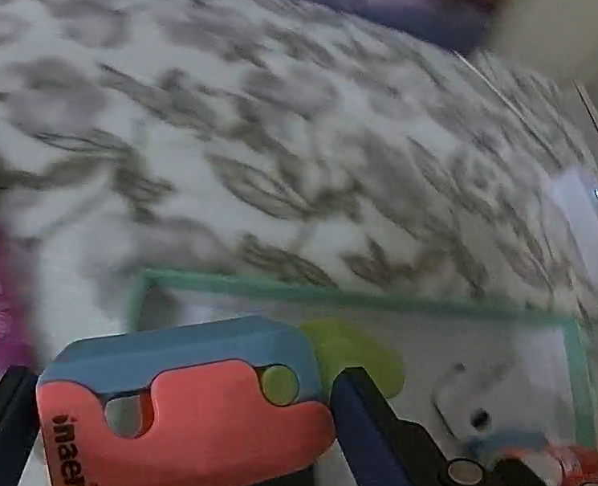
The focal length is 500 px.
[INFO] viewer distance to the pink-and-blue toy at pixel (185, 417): 10 cm.
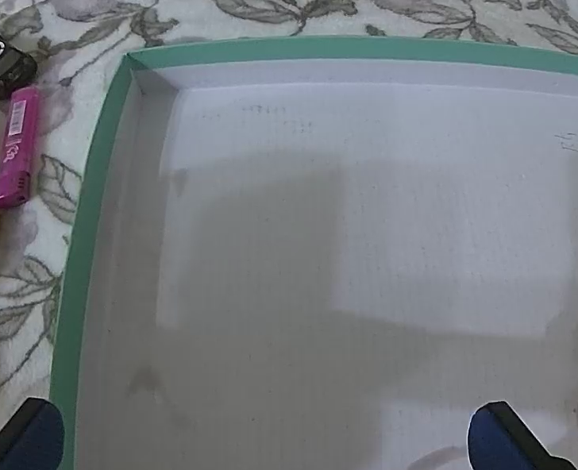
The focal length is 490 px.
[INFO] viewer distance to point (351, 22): 28 cm.
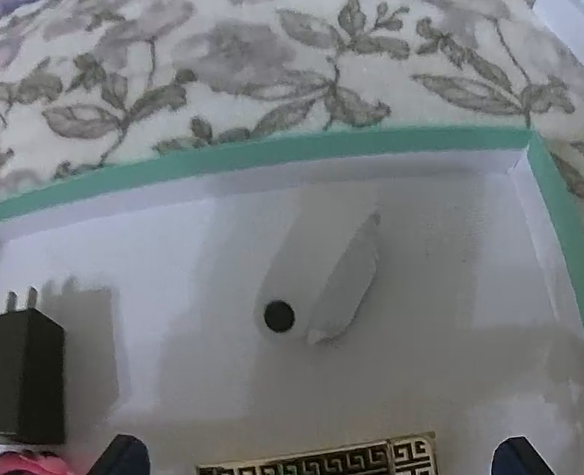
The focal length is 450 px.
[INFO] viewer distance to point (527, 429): 14 cm.
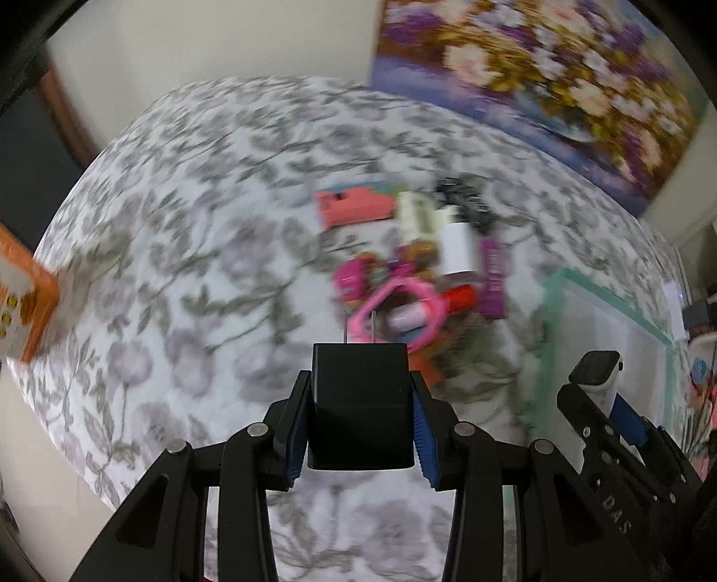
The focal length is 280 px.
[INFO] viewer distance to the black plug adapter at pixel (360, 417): 9 cm.
